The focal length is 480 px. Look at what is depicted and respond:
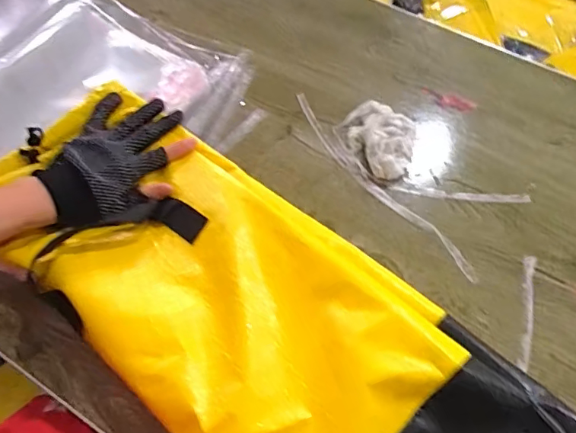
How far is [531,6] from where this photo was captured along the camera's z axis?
45.81 inches

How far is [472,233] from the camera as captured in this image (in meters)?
0.493

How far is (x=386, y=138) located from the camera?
52.0cm

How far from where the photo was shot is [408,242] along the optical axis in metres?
0.496

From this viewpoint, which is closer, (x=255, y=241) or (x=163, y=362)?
(x=163, y=362)

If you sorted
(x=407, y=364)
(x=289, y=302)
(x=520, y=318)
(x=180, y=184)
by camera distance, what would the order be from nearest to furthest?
(x=407, y=364) < (x=289, y=302) < (x=520, y=318) < (x=180, y=184)

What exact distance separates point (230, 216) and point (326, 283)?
0.399ft

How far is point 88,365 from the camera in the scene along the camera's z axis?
455mm

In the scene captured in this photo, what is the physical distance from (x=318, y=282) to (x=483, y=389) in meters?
0.147

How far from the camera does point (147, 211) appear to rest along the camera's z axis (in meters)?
0.497

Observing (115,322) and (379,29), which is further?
(379,29)

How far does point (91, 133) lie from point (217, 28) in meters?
0.237

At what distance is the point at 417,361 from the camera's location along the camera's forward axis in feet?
1.183

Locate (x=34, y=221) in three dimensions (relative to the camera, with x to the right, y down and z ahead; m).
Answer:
(-0.243, 0.005, 0.460)

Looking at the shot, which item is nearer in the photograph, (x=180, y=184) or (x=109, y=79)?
(x=180, y=184)

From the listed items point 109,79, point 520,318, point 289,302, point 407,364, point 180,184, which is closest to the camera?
point 407,364

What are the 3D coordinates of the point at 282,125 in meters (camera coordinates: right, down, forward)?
(-0.006, -0.105, 0.559)

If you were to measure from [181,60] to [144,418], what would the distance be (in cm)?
41.3

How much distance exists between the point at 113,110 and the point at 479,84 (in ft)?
1.396

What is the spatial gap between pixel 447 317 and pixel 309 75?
338 mm

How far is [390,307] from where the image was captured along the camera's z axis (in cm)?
39.0

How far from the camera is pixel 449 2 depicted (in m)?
0.928

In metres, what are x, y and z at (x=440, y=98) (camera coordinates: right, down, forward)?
(0.179, -0.138, 0.567)
